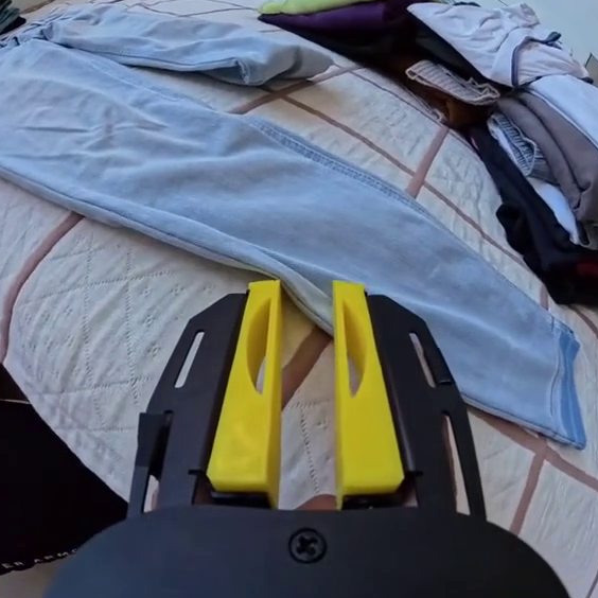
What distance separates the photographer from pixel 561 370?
0.178m

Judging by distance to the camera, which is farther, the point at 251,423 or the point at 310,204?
the point at 310,204

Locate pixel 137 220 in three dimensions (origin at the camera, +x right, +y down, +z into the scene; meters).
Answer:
(-0.094, -0.047, 0.157)

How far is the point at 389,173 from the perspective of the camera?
251 millimetres

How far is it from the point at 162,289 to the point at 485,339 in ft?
0.656

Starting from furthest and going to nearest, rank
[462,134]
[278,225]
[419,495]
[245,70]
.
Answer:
1. [462,134]
2. [245,70]
3. [278,225]
4. [419,495]

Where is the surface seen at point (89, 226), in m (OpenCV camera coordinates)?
(-0.131, -0.047, 0.158)

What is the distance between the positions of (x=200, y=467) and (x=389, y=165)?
27.9 cm

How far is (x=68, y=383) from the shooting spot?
0.407ft

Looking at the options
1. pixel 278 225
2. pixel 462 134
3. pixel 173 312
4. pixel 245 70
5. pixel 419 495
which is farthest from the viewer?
pixel 462 134

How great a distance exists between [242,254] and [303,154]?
0.105 m

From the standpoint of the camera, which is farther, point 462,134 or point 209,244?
point 462,134

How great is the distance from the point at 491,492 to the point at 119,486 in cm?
20.4

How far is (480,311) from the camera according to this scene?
0.185 meters

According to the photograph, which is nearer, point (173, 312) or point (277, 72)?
point (173, 312)

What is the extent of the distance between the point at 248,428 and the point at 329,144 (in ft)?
0.817

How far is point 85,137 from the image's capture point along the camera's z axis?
0.603 ft

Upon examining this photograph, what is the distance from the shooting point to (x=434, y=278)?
0.186m

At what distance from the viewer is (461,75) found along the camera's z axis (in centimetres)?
31.8

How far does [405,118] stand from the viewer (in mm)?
329

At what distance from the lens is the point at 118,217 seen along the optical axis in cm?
15.7

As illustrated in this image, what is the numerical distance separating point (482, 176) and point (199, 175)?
13.25 inches

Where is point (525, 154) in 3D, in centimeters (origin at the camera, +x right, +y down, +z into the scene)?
(24.9, -16.8, 25.2)
